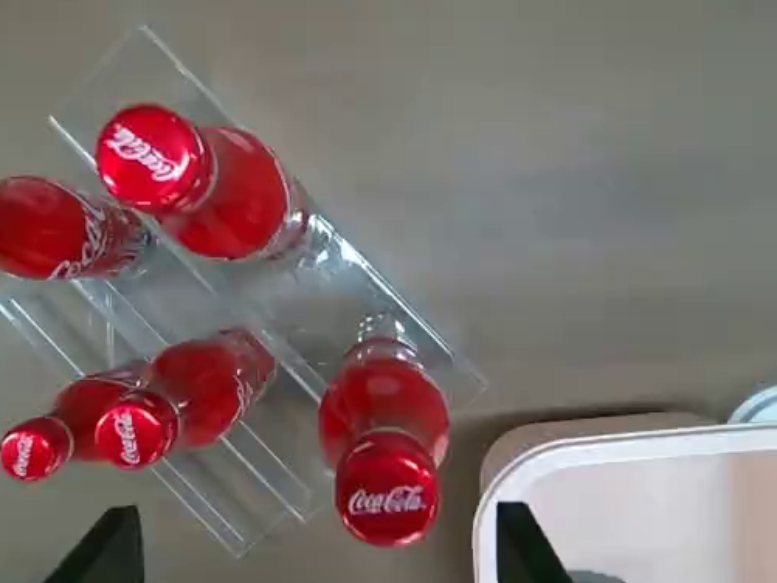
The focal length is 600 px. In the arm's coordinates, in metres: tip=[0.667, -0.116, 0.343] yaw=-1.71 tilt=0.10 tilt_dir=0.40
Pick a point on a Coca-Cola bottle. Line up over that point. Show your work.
Coca-Cola bottle: pixel (383, 441)
Spot straight below the gripper: (326, 500)
Gap right in the image ~ 0.015 m
Gap up in the image ~ 0.014 m
Image right, in the arm's axes = (cos(yaw), sin(yaw)) = (cos(-1.71), sin(-1.71)) = (-0.139, -0.990)
Image up, in the arm's axes = (-sin(yaw), cos(yaw)) = (0.990, -0.139)
Move = gap right * image right + gap up * image up = 0.015 * (-0.139, -0.990) + 0.014 * (0.990, -0.139) = (0.012, -0.017) m
New position = tip + move = (0.667, -0.116) + (0.012, -0.017) = (0.679, -0.133) m
Distance to move = sqrt(0.012**2 + (-0.017)**2) = 0.021 m
Lined up to begin with (within 0.02 m)? 0.021 >= 0.02, so no
